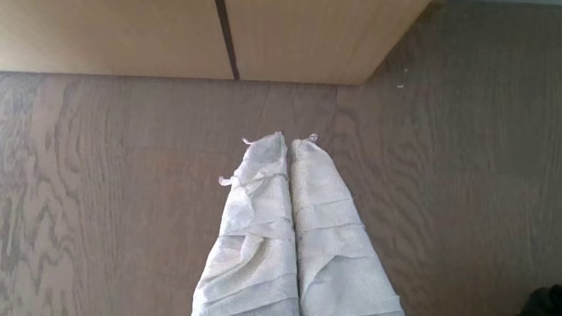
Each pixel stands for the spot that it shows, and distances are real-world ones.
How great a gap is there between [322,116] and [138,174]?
25.9cm

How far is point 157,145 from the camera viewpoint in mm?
673

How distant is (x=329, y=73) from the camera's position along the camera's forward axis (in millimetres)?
617

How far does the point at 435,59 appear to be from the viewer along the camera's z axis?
705 millimetres

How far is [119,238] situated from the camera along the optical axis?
2.157 feet

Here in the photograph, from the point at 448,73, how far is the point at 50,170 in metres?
0.551

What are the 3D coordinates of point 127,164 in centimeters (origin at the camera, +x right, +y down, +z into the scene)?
(-20.7, 1.0, 66.8)

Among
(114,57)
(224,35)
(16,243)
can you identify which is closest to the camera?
(224,35)

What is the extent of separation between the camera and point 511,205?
691 mm

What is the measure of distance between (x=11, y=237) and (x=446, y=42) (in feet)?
2.109

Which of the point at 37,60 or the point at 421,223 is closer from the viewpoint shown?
the point at 37,60

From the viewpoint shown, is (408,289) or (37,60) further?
(408,289)

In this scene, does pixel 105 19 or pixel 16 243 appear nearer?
pixel 105 19

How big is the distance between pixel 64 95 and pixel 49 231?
0.186 metres

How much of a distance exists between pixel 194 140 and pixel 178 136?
0.075ft

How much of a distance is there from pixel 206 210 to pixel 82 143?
192mm

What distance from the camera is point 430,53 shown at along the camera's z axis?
705 millimetres

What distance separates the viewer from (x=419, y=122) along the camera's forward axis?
696 millimetres

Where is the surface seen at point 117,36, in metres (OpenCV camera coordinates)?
(-0.168, -0.124, 0.509)

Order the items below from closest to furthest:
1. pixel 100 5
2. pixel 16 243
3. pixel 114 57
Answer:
pixel 100 5 → pixel 114 57 → pixel 16 243

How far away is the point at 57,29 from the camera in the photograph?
492mm

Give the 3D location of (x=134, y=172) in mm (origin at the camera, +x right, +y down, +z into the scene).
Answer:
(-198, 20, 667)

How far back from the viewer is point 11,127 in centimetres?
66.4
